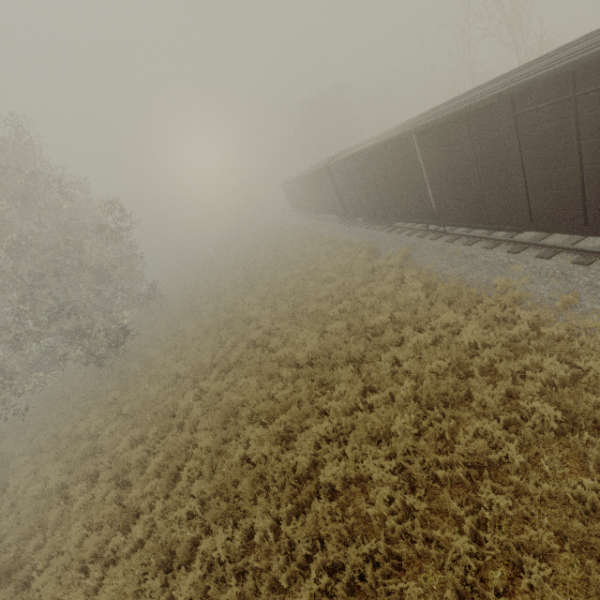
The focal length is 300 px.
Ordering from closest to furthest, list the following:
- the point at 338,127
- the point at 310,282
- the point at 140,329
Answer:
the point at 310,282, the point at 140,329, the point at 338,127

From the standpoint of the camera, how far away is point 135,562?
261 inches

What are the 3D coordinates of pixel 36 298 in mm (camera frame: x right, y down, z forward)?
(-13099, -70, 14891)

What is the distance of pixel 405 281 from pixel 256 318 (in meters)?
7.83

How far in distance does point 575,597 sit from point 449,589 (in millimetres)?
1469

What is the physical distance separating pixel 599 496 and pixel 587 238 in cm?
765

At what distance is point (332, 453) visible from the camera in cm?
693

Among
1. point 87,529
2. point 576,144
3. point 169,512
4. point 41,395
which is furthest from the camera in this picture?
point 41,395

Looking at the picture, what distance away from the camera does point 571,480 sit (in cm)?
482

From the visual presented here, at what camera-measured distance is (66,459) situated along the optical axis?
12.0 metres

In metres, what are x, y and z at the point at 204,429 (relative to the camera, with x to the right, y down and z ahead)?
(-3.21, 4.38, 10.11)

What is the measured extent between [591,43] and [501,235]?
252 inches

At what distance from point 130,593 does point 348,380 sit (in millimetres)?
6657

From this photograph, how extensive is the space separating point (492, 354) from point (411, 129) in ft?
26.1

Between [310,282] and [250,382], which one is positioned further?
[310,282]

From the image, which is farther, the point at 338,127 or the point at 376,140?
the point at 338,127

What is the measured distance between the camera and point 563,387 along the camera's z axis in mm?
6133

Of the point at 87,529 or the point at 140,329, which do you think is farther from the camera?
the point at 140,329

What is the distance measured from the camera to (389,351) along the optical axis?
9367mm

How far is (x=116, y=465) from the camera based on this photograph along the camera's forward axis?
1025cm

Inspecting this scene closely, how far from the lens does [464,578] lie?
4273 millimetres
